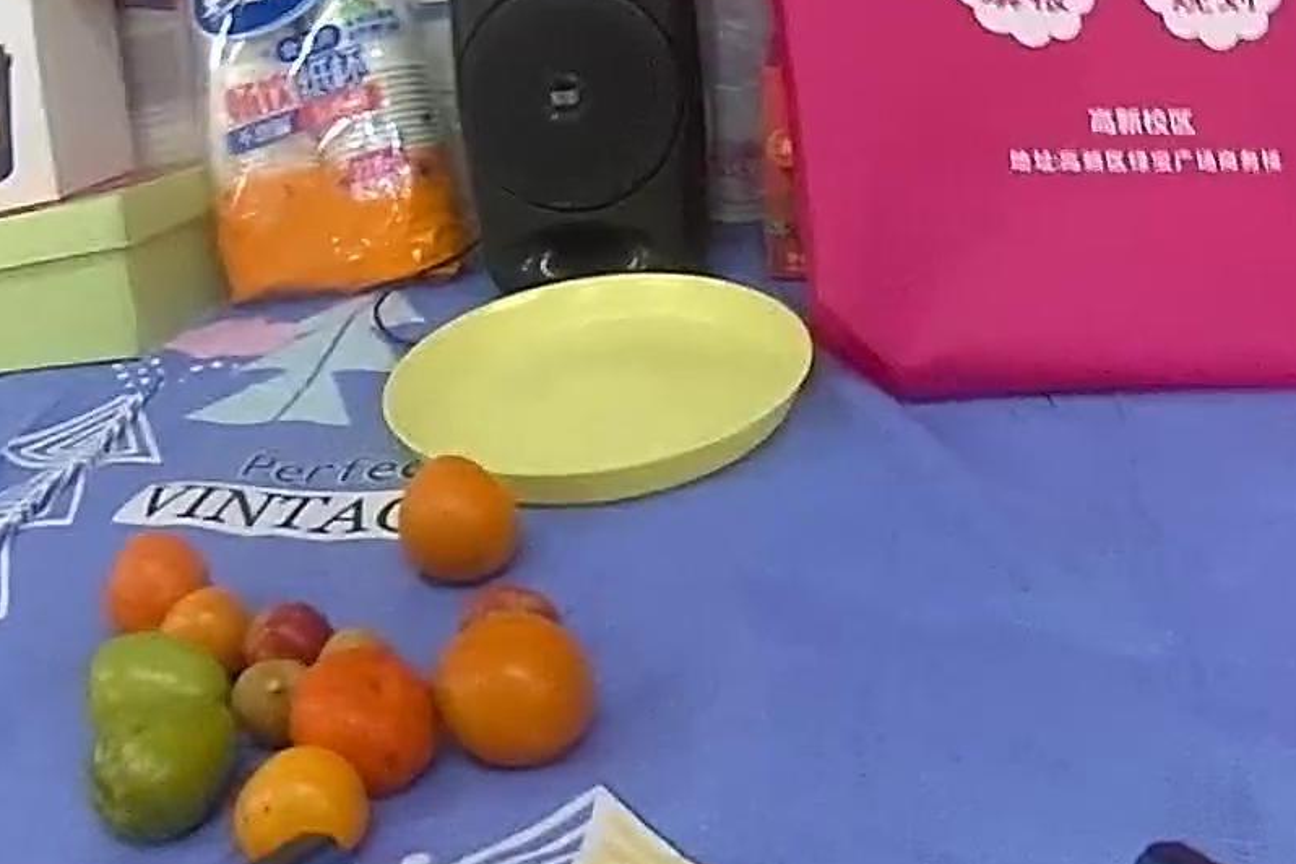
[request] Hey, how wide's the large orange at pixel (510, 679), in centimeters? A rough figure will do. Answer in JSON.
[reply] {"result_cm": 4}
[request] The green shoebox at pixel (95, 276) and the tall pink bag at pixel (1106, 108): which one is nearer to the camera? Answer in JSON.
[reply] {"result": "tall pink bag"}
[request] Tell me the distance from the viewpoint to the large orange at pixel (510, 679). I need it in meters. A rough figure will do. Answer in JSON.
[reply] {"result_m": 0.32}
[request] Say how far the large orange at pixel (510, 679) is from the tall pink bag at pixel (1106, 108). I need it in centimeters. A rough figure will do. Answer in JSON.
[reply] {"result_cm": 36}
